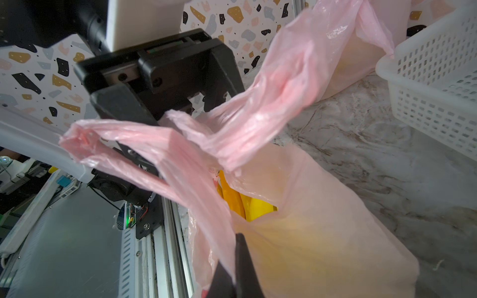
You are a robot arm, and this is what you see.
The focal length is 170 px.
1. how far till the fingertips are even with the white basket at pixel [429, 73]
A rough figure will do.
10 in
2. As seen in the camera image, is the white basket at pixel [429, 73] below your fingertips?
no
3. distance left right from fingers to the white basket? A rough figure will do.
13 in to the right
